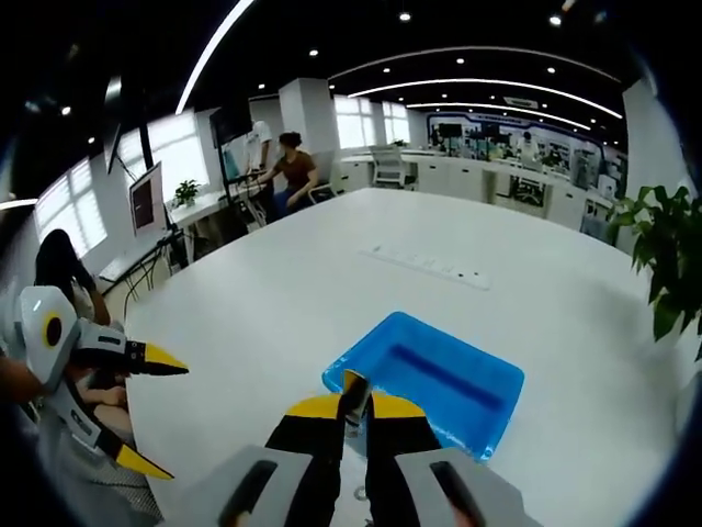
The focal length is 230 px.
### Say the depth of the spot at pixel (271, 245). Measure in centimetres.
62.6 cm.

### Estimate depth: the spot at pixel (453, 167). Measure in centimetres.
211.0 cm.

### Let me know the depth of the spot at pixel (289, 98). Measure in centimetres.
282.6 cm.

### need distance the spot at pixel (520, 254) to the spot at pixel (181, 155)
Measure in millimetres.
4607 mm.

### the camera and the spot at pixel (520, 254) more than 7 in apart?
Yes.

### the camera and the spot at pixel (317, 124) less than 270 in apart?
Yes.

